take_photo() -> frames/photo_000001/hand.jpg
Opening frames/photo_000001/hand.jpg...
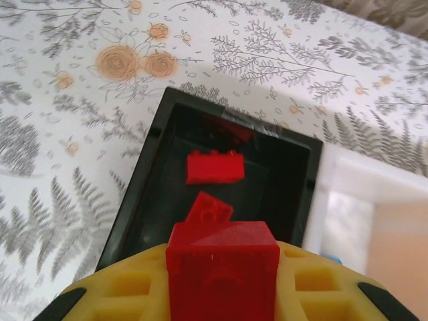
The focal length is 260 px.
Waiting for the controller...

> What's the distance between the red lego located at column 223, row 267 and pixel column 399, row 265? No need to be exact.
~23 centimeters
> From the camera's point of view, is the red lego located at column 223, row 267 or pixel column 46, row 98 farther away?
pixel column 46, row 98
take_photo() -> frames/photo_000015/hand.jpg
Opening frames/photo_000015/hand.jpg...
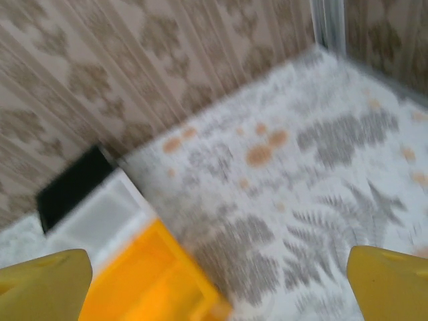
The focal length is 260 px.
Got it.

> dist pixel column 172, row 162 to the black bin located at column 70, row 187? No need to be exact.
~19 centimeters
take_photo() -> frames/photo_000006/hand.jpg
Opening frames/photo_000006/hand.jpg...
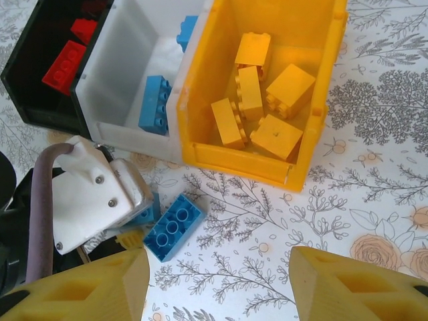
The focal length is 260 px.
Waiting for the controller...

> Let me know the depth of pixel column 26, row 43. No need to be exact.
~32 centimeters
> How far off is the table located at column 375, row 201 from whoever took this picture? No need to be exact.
~24 centimeters
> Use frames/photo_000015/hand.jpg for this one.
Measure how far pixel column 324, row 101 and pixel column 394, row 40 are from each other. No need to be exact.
~13 centimeters
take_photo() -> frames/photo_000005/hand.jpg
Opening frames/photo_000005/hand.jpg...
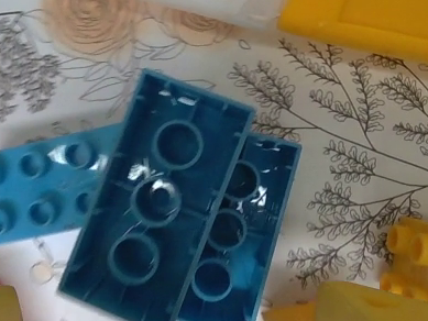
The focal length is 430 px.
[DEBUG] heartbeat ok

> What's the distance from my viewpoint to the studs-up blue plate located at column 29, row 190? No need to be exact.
~14 centimeters
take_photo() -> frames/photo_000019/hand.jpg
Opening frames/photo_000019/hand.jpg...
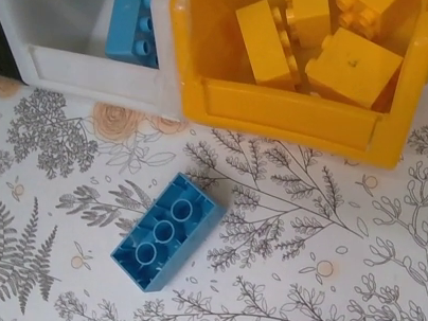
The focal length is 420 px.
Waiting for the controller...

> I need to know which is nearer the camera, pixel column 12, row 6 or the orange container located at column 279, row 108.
the orange container located at column 279, row 108
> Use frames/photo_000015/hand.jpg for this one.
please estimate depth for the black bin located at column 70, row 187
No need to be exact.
~47 centimeters
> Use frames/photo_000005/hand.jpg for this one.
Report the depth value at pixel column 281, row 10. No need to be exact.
~12 centimeters
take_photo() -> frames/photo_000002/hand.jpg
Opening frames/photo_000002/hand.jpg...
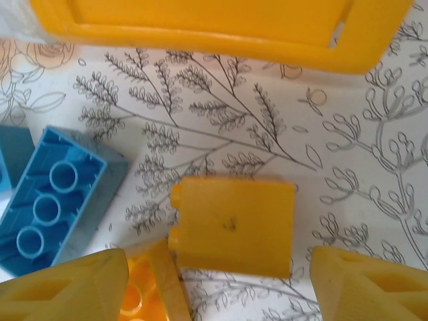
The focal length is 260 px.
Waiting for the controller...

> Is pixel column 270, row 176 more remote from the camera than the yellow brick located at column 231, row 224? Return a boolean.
true
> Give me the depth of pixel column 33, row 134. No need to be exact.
~13 centimeters
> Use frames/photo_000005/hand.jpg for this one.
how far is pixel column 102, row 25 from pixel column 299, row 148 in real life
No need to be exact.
~9 centimeters
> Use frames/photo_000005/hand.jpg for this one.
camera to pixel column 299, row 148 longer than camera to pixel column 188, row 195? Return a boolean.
true
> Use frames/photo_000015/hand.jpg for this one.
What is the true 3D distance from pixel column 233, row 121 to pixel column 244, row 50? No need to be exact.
~14 centimeters
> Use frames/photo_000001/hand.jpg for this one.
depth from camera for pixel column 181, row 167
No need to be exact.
~24 centimeters
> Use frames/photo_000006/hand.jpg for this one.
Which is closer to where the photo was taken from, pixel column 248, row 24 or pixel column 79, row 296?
pixel column 79, row 296
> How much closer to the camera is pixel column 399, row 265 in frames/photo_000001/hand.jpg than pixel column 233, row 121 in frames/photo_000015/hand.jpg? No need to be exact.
25 centimeters
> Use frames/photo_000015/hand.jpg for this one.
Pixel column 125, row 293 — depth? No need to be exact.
~32 centimeters
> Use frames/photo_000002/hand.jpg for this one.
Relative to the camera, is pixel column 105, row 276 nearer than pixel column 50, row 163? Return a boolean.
true
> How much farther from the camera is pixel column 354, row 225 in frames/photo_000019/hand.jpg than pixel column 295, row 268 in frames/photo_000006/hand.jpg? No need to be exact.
13 centimeters
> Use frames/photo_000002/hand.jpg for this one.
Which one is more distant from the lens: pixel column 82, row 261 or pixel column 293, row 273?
pixel column 293, row 273
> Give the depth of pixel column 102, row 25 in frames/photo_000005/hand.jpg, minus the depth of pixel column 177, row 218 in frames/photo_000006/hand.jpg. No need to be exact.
-11 centimeters
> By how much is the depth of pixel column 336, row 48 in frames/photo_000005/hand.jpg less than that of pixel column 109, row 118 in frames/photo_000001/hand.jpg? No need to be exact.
9 centimeters
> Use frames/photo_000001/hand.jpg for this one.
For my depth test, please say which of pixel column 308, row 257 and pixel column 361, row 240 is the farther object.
pixel column 361, row 240
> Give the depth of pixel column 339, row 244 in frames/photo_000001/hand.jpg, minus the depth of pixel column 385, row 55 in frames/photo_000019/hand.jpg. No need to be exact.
5 centimeters
